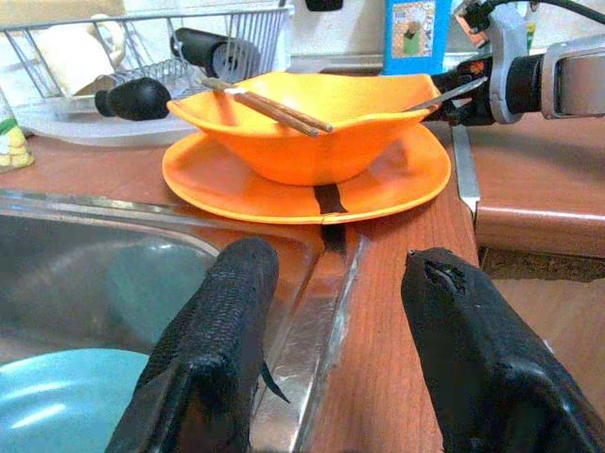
<question>Which sits closer to the camera, the surface at (354, 327) or the surface at (568, 358), in this frame? Answer in a sentence.</question>
<answer>Looking at the surface at (354, 327) and the surface at (568, 358), what sits nearer the lens is the surface at (354, 327).</answer>
<question>Which sits closer to the camera, the surface at (221, 265) or the surface at (65, 166), in this frame? Answer in a sentence.</question>
<answer>Looking at the surface at (221, 265) and the surface at (65, 166), what sits nearer the lens is the surface at (221, 265).</answer>
<question>Which sits closer to the camera, the surface at (447, 300) or the surface at (369, 433), in this frame? Answer in a sentence.</question>
<answer>Looking at the surface at (447, 300) and the surface at (369, 433), what sits nearer the lens is the surface at (447, 300).</answer>
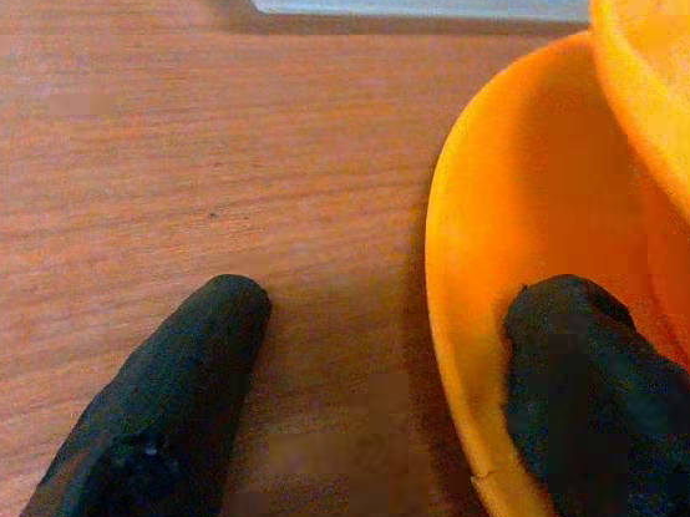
<question>Which sits closer to the camera, the surface at (304, 385) or the surface at (661, 369), in this frame? Answer in a sentence.</question>
<answer>Looking at the surface at (304, 385) and the surface at (661, 369), what sits nearer the lens is the surface at (661, 369).</answer>
<question>Which sits closer to the camera, the surface at (465, 45) or the surface at (209, 111), in this frame? Answer in a sentence.</question>
<answer>Looking at the surface at (465, 45) and the surface at (209, 111), what sits nearer the lens is the surface at (209, 111).</answer>
<question>Which sits closer to the camera, the surface at (279, 191) or the surface at (630, 358), in this frame? Answer in a sentence.</question>
<answer>Looking at the surface at (279, 191) and the surface at (630, 358), what sits nearer the lens is the surface at (630, 358).</answer>
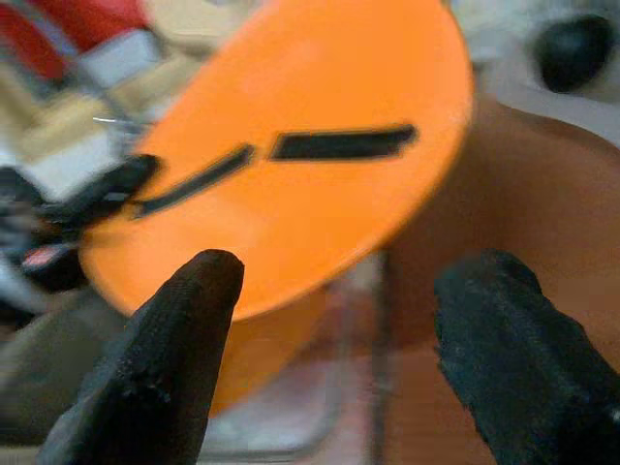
<question>Which sits closer to the camera, the surface at (176, 276) or the surface at (251, 109), in this frame? Answer in a sentence.</question>
<answer>Looking at the surface at (176, 276) and the surface at (251, 109), what sits nearer the lens is the surface at (176, 276).</answer>
<question>Which sits closer to the camera, the surface at (429, 77) or the surface at (327, 311), in this frame? Answer in a sentence.</question>
<answer>Looking at the surface at (429, 77) and the surface at (327, 311), what sits nearer the lens is the surface at (429, 77).</answer>
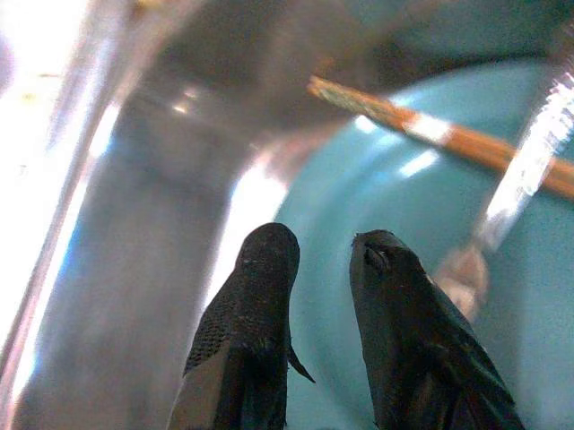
<question>Which sits closer to the camera, the surface at (189, 222) or the surface at (338, 193), in this frame? Answer in a sentence.</question>
<answer>Looking at the surface at (189, 222) and the surface at (338, 193), what sits nearer the lens is the surface at (338, 193).</answer>
<question>Which sits closer to the camera, the surface at (275, 184) or the surface at (82, 250), in this frame? Answer in a sentence.</question>
<answer>Looking at the surface at (275, 184) and the surface at (82, 250), what sits nearer the lens is the surface at (82, 250).</answer>
